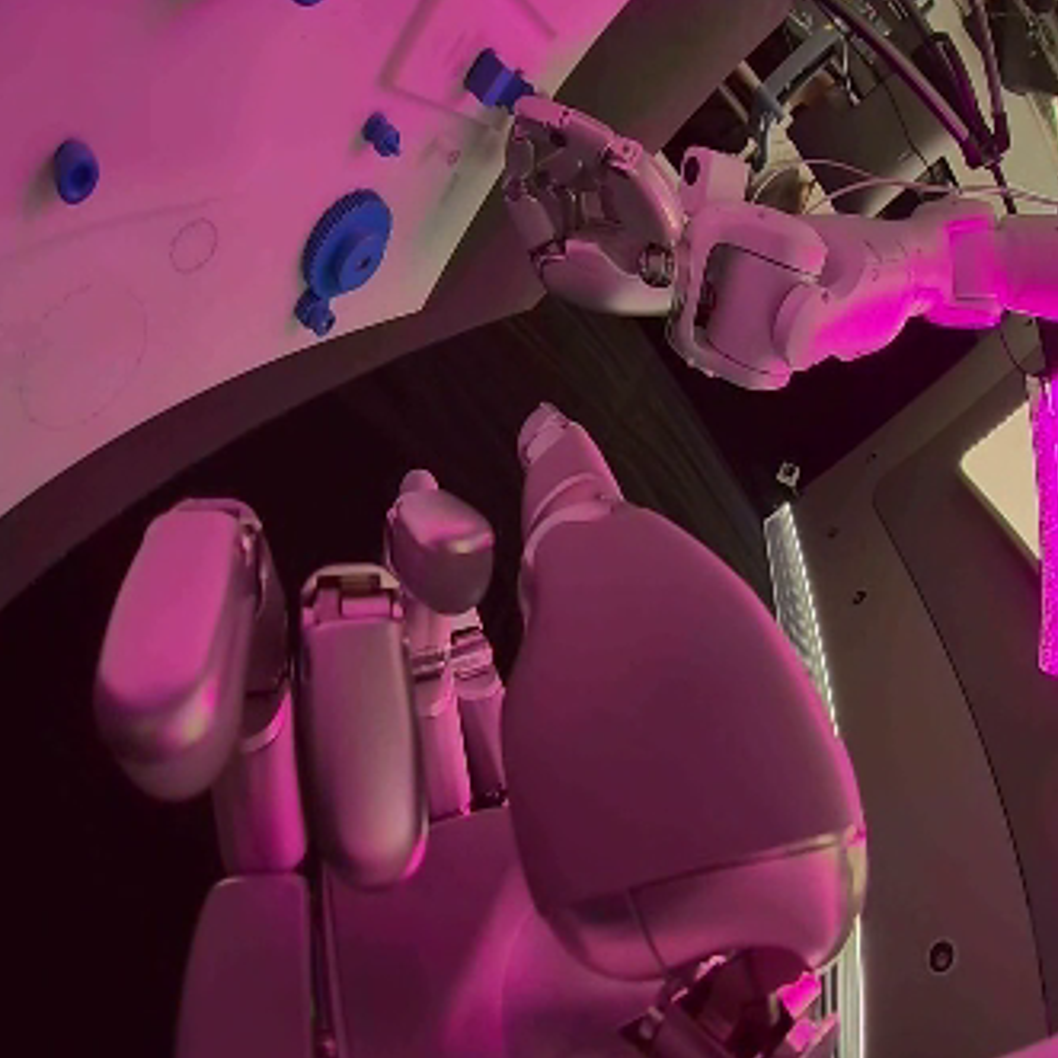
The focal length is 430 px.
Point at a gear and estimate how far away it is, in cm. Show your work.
Location: (346, 250)
Edges: (298, 319), (380, 196)
Size in the image = sqrt((380 - 298)**2 + (319 - 196)**2) = 148 px
Physical size ~ 7.8 cm
Distance from the camera = focal length * physical size / size in the image = 430 * 7.8 / 148 = 22.7 cm
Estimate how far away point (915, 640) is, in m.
1.384
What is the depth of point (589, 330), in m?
2.046
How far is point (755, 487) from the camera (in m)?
2.666
